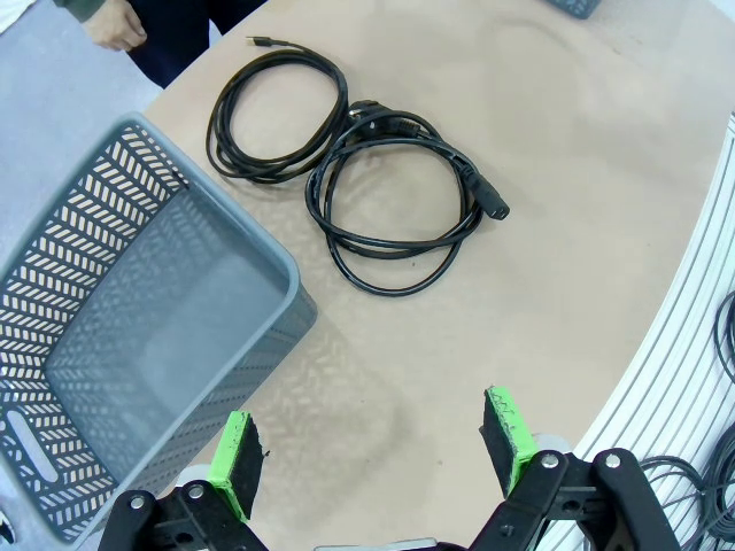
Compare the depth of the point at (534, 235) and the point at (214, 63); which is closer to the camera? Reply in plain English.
The point at (534, 235) is closer to the camera.
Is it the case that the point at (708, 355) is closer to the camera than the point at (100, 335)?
no
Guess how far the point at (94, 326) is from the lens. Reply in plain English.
The point at (94, 326) sits about 0.372 meters away.
